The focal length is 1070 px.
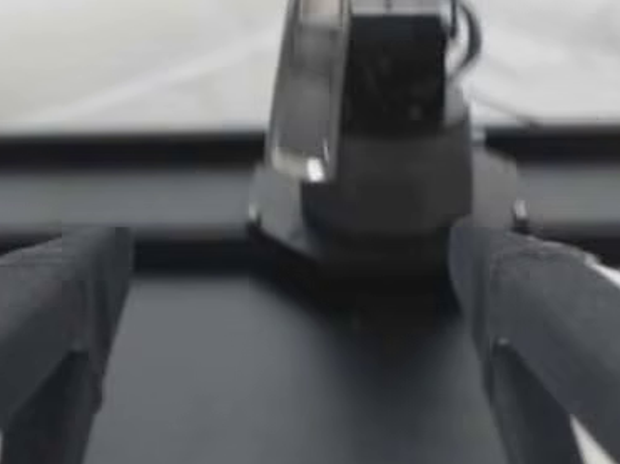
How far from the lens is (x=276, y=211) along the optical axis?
2.486ft

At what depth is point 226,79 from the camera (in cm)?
101.7

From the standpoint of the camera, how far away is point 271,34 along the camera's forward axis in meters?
1.001

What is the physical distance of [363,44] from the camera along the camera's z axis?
632 millimetres

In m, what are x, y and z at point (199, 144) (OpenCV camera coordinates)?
(-0.093, -0.074, 0.896)

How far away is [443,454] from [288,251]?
20.7cm

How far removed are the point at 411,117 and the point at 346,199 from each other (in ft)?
0.245

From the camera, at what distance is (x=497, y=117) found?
3.038 ft

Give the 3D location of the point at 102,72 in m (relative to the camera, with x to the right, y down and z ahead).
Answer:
(-0.194, -0.150, 0.995)

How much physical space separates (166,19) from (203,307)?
14.98 inches

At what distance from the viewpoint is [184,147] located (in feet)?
2.944

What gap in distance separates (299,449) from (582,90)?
0.516 meters

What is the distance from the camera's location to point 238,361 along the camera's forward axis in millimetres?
649

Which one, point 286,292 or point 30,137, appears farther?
point 30,137

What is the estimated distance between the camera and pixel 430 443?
578 millimetres

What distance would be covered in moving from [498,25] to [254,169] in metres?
0.269

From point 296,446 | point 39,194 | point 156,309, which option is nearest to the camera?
point 296,446

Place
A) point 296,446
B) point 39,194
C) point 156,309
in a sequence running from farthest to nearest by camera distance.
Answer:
1. point 39,194
2. point 156,309
3. point 296,446

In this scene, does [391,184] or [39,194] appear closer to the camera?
[391,184]

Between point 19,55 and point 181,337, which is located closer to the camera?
point 181,337

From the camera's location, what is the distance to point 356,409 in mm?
605

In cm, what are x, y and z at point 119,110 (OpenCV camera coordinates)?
(-18.1, -11.5, 101.1)

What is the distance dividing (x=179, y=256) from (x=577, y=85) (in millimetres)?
420
